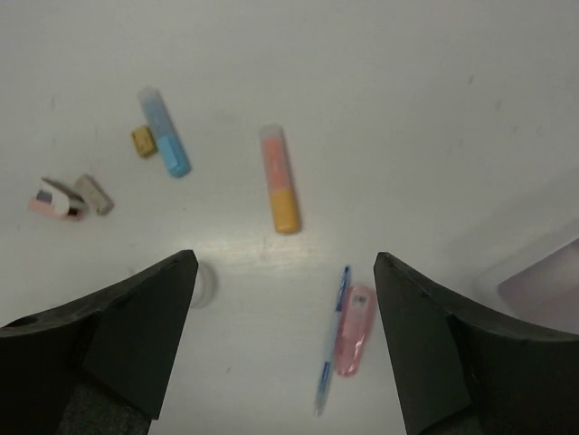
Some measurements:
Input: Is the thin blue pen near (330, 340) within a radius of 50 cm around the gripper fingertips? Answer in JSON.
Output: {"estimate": true}
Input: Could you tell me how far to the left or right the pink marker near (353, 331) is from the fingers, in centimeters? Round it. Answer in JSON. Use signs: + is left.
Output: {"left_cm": -6}
